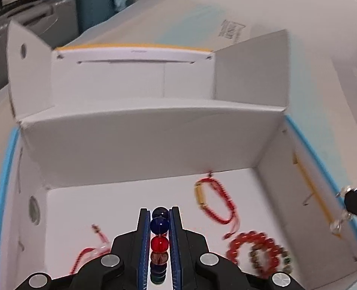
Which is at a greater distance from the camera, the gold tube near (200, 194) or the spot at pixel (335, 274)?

the gold tube near (200, 194)

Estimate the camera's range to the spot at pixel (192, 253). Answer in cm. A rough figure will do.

8 cm

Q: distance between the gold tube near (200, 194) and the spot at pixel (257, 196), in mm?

93 mm

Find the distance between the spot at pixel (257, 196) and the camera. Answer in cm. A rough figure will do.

33 cm

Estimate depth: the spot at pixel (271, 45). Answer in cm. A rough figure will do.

32 cm

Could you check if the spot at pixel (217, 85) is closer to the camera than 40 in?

yep

